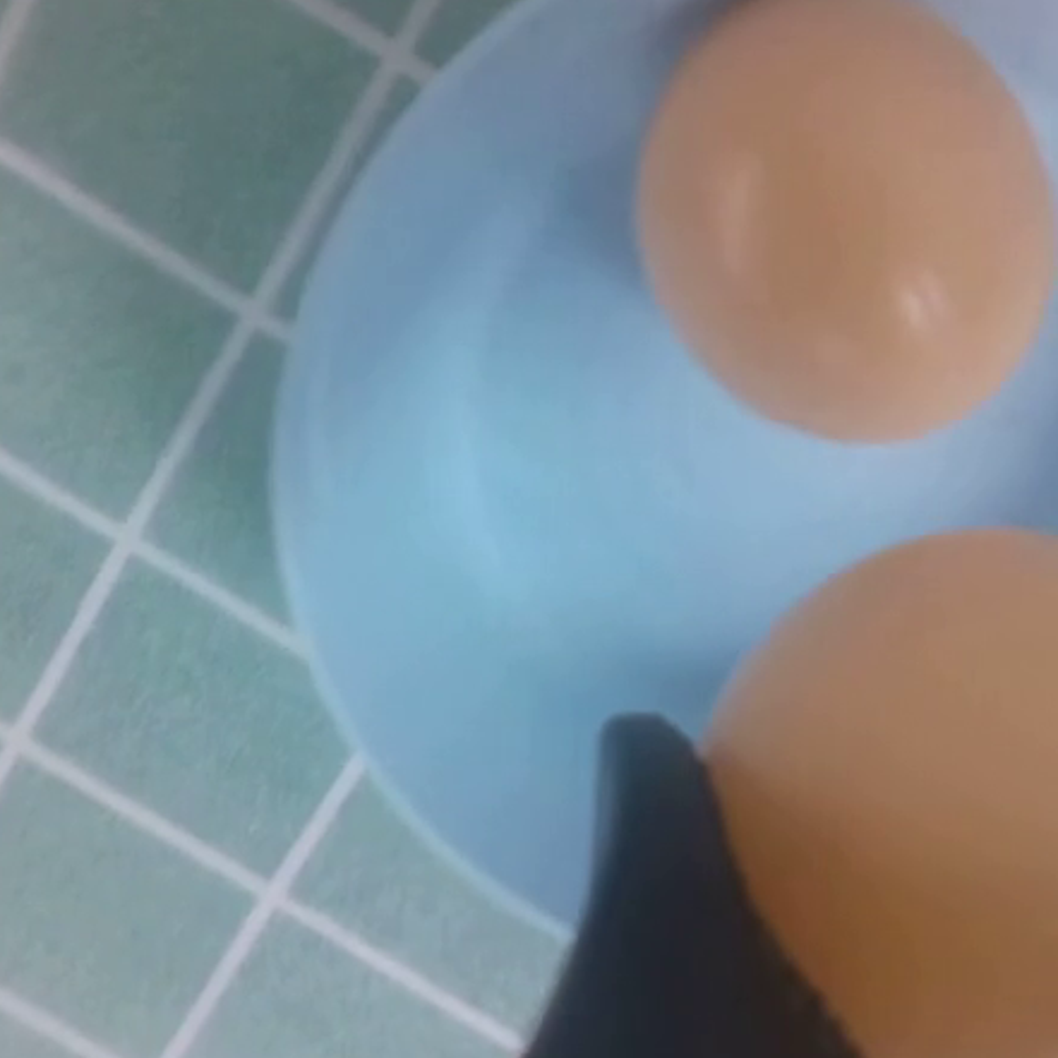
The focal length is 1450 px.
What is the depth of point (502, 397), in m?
0.20
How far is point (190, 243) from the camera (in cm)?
21.0
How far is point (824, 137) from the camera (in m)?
0.15
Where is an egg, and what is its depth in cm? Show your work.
Location: (848, 229)
Opposite edges: (689, 56), (1008, 375)
Size in the image = sqrt((1008 - 689)^2 + (375 - 56)^2) = 451 px
Actual size ≈ 4.9 cm
Depth = focal length * actual size / size in the image = 1450 * 4.9 / 451 = 15.8 cm
